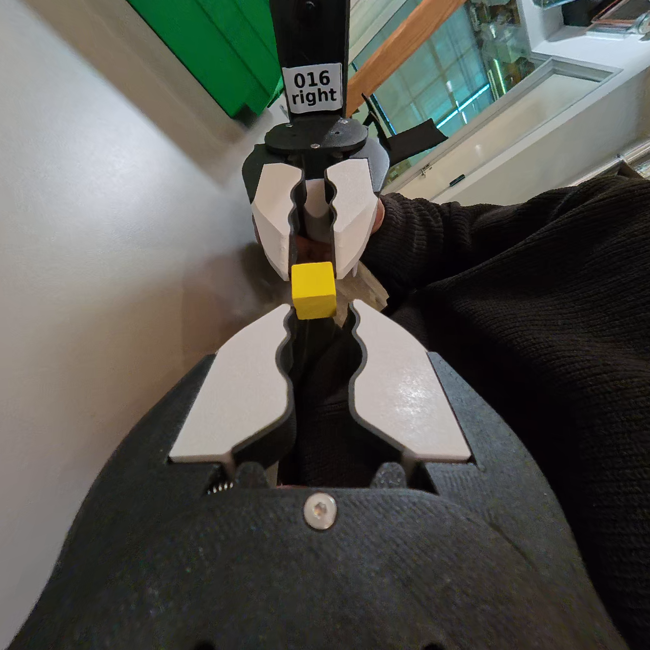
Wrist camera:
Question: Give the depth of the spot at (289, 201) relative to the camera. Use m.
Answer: 0.156

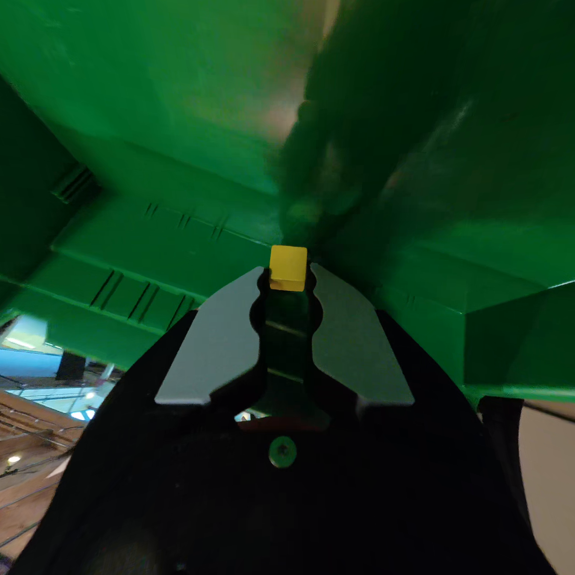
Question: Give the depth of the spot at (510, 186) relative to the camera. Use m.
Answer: 0.080

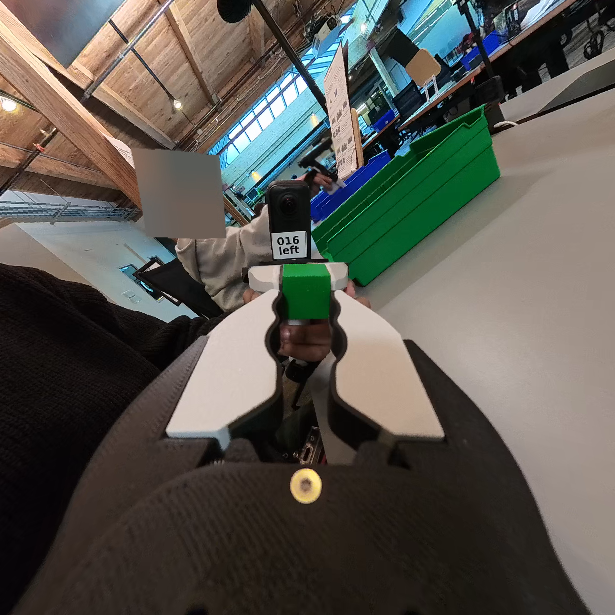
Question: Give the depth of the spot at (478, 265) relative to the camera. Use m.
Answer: 0.283

